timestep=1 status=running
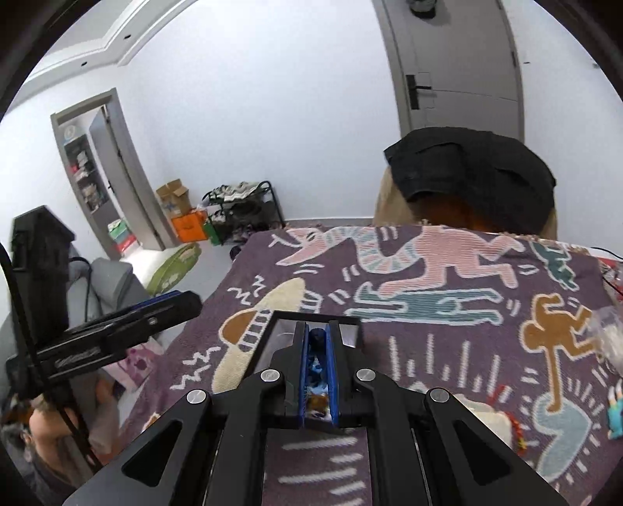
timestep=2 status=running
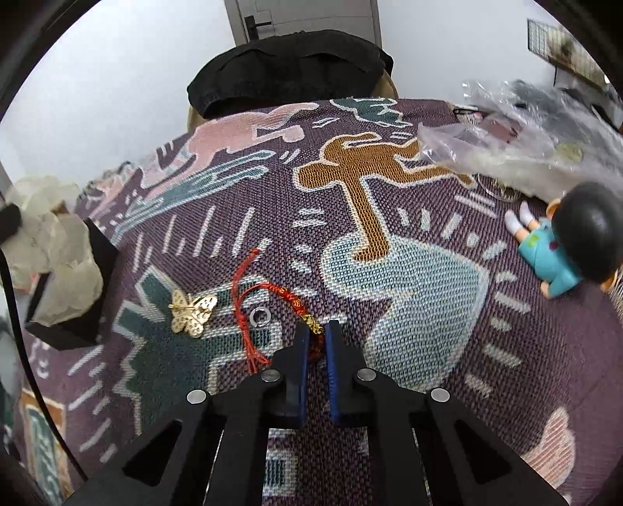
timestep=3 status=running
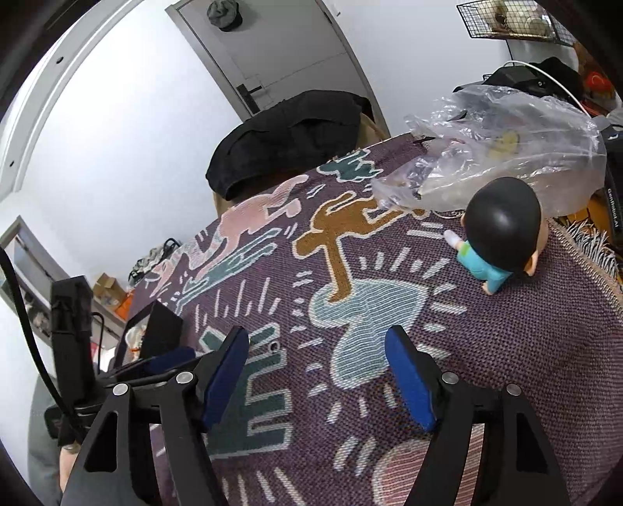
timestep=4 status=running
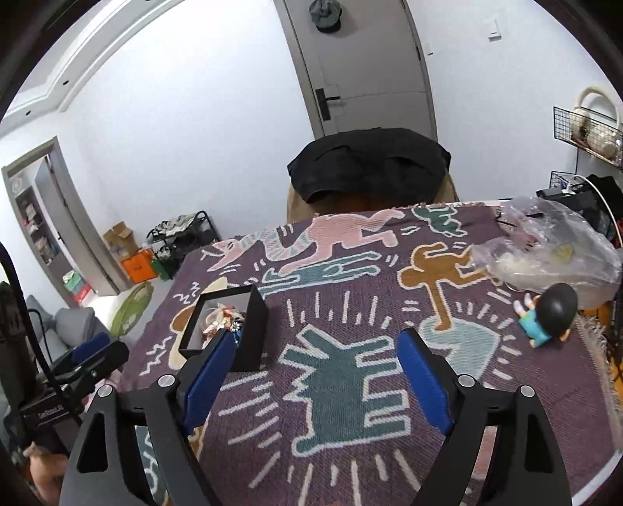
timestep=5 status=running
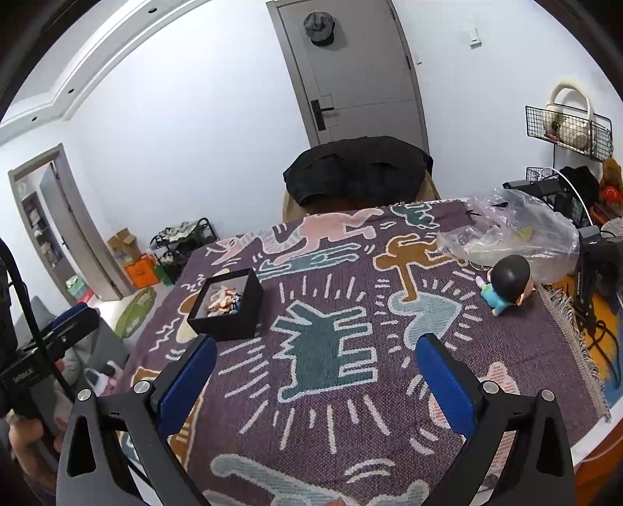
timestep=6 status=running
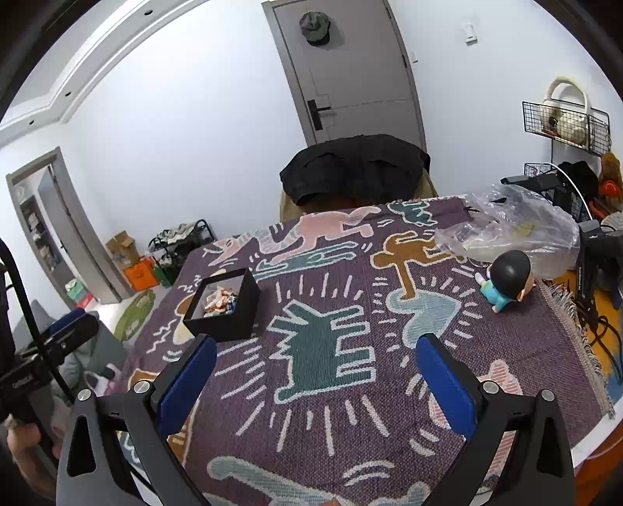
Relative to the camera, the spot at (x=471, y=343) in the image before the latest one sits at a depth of 10 inches.
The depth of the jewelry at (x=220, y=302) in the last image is 15 inches.
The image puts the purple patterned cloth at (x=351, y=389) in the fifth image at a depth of 10 inches.
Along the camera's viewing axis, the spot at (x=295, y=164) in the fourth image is 28 inches out.
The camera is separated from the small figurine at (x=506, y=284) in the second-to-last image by 9 inches.
